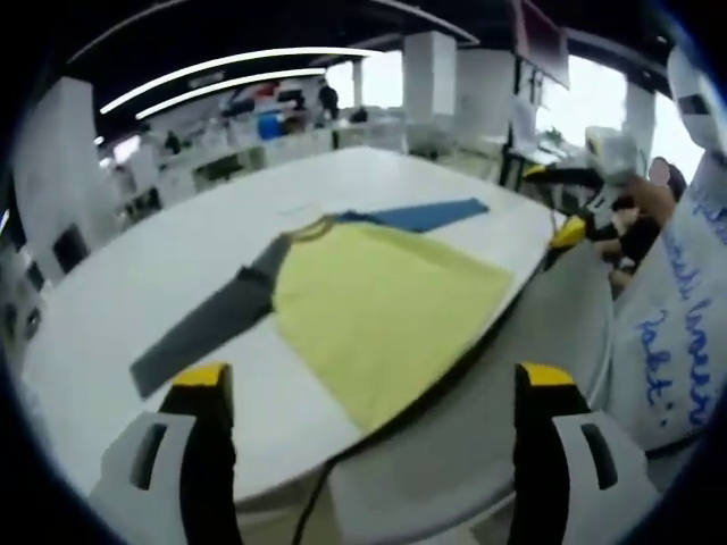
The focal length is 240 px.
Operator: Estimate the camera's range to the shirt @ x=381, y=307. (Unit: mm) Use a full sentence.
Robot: In this image, the depth of the shirt @ x=381, y=307 is roughly 365 mm.
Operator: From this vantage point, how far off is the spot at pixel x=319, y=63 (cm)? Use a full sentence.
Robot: From the lens, the spot at pixel x=319, y=63 is about 456.4 cm away.
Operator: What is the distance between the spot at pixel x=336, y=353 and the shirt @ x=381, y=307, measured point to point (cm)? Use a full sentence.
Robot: The straight-line distance between the spot at pixel x=336, y=353 and the shirt @ x=381, y=307 is 10.3 cm.
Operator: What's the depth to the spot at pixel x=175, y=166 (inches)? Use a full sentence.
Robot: From the lens, the spot at pixel x=175, y=166 is about 74.1 in away.
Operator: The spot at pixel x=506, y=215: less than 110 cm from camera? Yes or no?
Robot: Yes.
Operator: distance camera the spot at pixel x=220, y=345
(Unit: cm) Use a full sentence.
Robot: Measured from the camera, the spot at pixel x=220, y=345 is 30.4 cm away.
